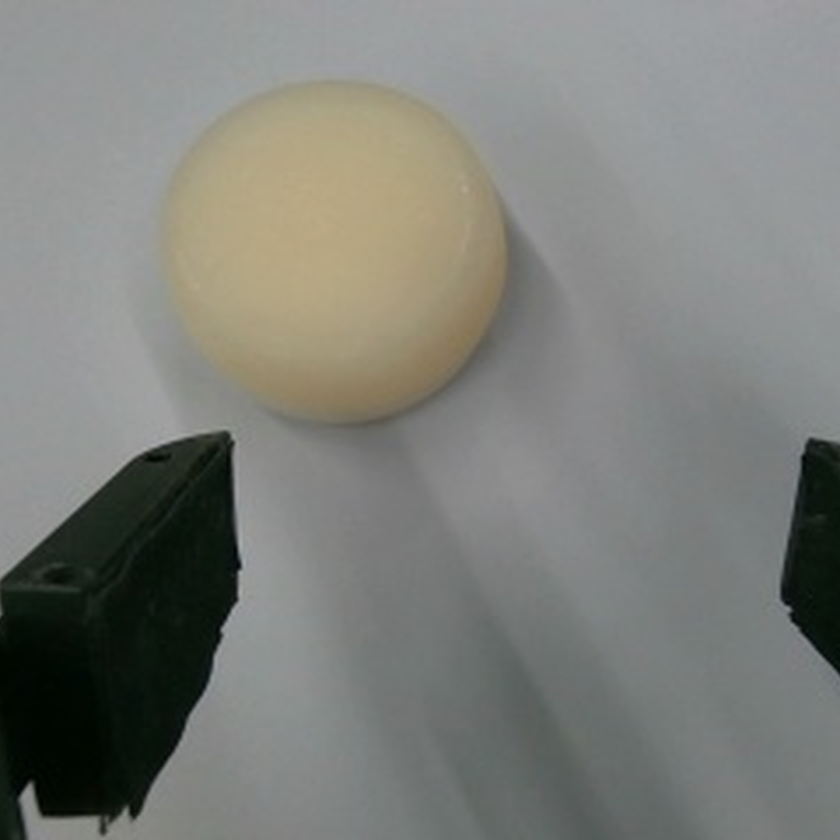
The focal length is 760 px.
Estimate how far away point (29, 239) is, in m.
0.18
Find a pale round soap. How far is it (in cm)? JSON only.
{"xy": [330, 208], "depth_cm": 14.2}
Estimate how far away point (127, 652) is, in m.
0.07
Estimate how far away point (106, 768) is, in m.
0.07
